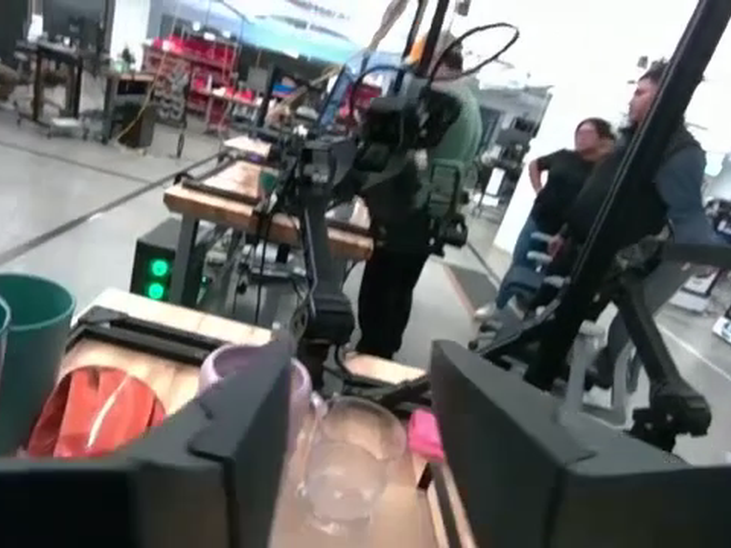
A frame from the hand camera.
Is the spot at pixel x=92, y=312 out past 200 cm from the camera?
no
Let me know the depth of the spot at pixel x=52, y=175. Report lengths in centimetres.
391.5 cm
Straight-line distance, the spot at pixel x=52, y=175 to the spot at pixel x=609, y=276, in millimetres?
4428 mm
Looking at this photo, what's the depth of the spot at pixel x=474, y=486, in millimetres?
84 mm
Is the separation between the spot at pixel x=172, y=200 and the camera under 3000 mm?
yes
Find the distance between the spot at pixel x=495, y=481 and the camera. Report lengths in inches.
3.0 in
